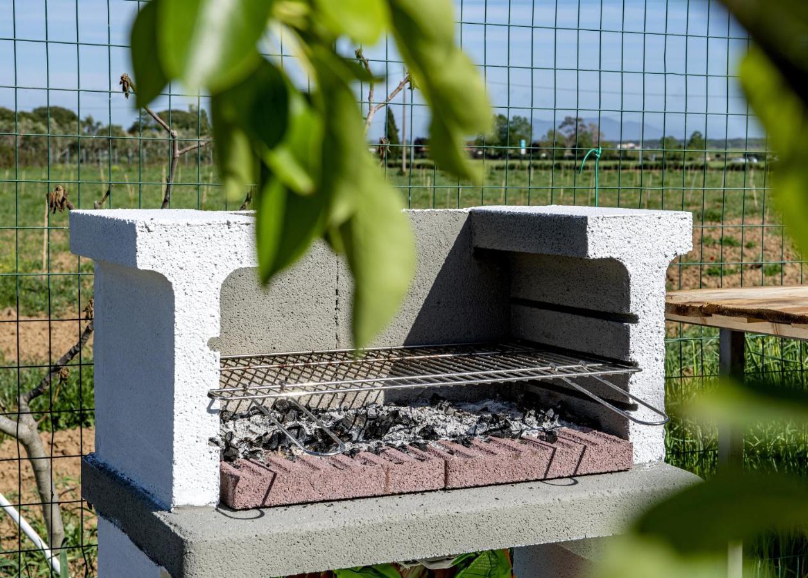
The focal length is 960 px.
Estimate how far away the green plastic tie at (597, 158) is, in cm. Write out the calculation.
Edge pixels: (599, 146), (594, 206)
Real span ≈ 22.8 cm
Span in pixels = √((599 − 594)² + (206 − 146)²) = 60 px
Depth = focal length × real span / span in pixels = 960 × 22.8 / 60 = 364.8 cm
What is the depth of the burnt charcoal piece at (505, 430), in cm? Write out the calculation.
Edge pixels: (487, 429), (522, 431)
Real span ≈ 9.9 cm
Span in pixels = √((522 − 487)² + (431 − 429)²) = 35 px
Depth = focal length × real span / span in pixels = 960 × 9.9 / 35 = 271.5 cm
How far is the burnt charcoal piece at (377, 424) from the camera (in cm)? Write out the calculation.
Edge pixels: (363, 433), (396, 416)
Real span ≈ 10.6 cm
Span in pixels = √((396 − 363)² + (433 − 416)²) = 37 px
Depth = focal length × real span / span in pixels = 960 × 10.6 / 37 = 275.0 cm
